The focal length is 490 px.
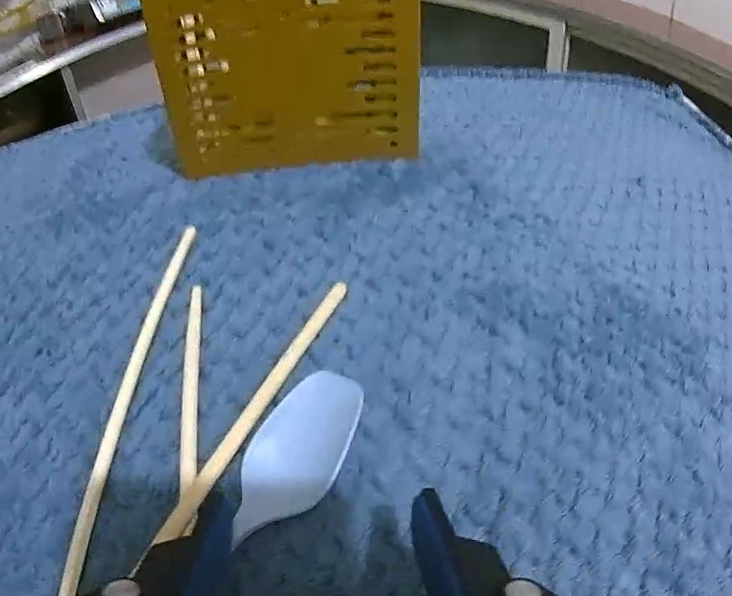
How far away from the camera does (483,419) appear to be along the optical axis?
0.550 ft

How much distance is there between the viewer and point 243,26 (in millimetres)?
232

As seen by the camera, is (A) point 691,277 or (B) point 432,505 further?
(A) point 691,277

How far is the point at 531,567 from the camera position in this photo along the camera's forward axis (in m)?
0.127

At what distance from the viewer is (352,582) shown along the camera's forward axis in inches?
4.96

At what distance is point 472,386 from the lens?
7.00 inches

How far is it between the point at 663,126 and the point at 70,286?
0.500 m

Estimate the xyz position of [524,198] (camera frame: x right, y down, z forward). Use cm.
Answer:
(9.3, -6.1, 27.2)

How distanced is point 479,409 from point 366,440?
43 millimetres

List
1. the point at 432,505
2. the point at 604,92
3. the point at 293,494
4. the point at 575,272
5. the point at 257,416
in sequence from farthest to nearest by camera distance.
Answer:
the point at 604,92
the point at 575,272
the point at 257,416
the point at 293,494
the point at 432,505

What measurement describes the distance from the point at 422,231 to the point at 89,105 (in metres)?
0.999

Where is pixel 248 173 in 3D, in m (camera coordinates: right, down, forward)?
(-0.073, -0.080, 0.295)

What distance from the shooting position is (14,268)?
0.241 meters

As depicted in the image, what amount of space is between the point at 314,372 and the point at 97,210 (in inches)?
7.83

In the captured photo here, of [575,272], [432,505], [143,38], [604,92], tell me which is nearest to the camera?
[432,505]

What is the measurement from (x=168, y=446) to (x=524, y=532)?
127mm

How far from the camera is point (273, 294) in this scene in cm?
21.3

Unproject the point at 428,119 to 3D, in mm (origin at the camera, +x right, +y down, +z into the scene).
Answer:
(49, -137, 351)

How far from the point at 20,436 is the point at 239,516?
10.8 cm

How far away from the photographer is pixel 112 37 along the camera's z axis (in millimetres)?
820

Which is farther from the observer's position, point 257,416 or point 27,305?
point 27,305

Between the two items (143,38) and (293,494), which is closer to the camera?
(293,494)

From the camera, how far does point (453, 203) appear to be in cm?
26.5
